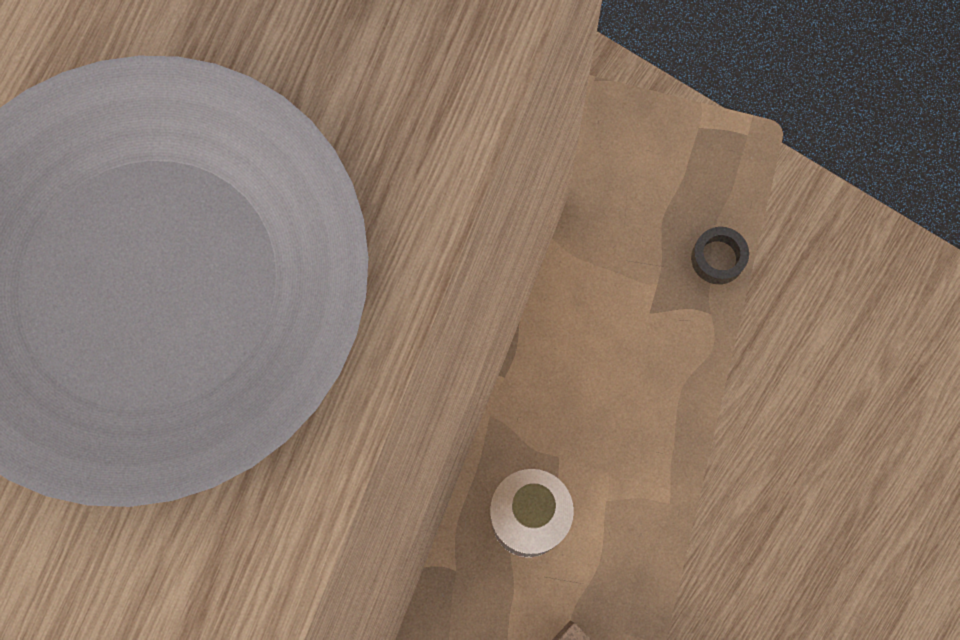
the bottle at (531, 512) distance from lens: 76.6 centimetres.
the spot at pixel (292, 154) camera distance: 48.1 centimetres.
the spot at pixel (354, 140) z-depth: 49.9 centimetres.
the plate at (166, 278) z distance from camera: 48.1 centimetres.
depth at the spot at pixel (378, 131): 50.0 centimetres.
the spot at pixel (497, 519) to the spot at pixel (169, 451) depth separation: 35.6 centimetres.
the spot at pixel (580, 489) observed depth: 94.8 centimetres.
